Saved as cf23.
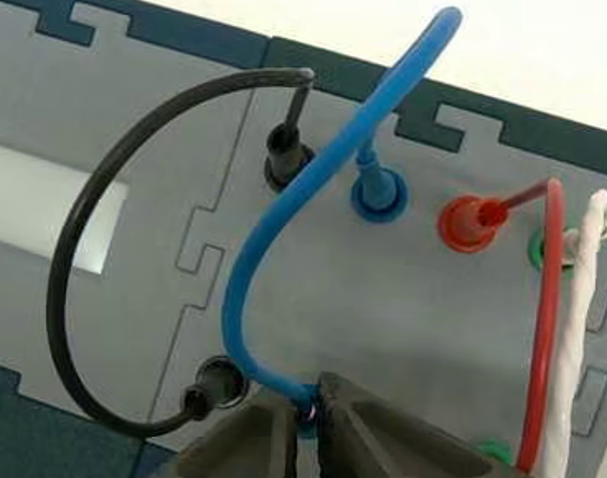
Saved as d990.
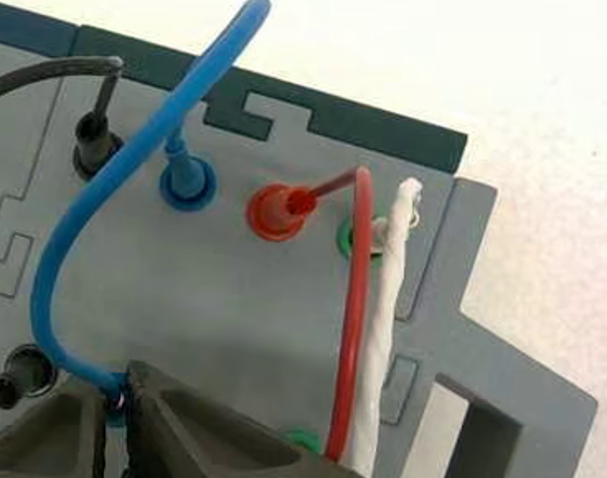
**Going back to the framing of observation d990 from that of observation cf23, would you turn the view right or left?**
right

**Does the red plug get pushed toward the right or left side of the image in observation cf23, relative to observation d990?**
right

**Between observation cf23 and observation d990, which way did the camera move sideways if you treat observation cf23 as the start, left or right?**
right

